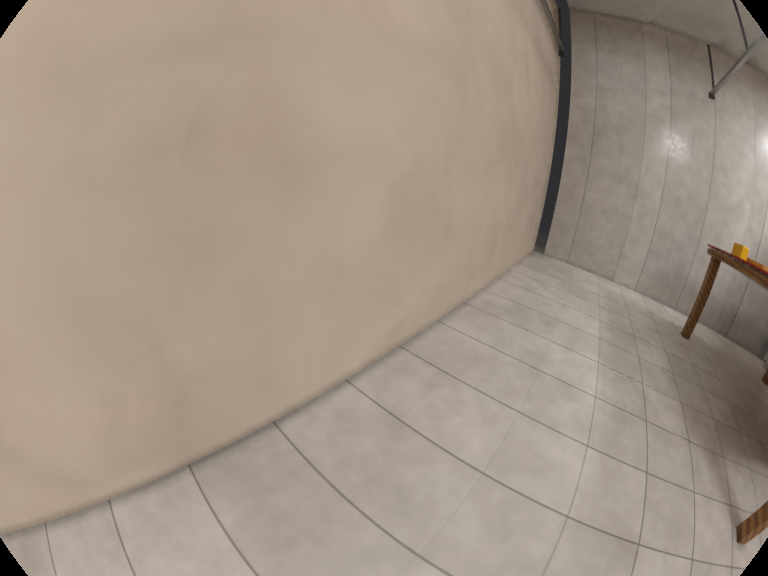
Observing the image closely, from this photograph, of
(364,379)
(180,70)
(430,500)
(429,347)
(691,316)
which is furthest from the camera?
(691,316)

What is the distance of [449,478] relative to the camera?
60.4 centimetres

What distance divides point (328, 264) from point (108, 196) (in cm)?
52.2

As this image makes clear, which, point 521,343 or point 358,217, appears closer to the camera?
point 358,217

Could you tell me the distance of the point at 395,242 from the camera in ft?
2.833

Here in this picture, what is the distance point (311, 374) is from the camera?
78.1 centimetres

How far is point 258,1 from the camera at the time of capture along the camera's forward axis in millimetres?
271

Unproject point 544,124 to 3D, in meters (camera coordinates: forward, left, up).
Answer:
(1.885, -1.444, 1.471)

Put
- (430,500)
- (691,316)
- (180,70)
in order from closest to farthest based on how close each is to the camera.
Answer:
1. (180,70)
2. (430,500)
3. (691,316)

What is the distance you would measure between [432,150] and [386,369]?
31.28 inches

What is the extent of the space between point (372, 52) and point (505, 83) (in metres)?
1.009

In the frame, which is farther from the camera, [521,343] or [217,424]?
[521,343]

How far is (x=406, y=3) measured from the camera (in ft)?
1.594

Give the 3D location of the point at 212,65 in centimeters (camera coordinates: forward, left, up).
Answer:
(29.3, 29.0, 37.6)

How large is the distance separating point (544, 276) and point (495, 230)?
95.1 centimetres

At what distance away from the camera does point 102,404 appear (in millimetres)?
309

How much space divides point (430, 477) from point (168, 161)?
90.1cm

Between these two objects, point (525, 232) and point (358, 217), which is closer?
point (358, 217)

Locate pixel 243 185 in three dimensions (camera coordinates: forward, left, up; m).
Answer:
(0.444, 0.262, 0.191)

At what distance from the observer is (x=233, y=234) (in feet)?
1.530

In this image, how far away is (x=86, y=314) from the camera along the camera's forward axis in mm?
270

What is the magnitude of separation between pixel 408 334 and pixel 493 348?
40.0 centimetres

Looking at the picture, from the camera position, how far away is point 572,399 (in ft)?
2.835
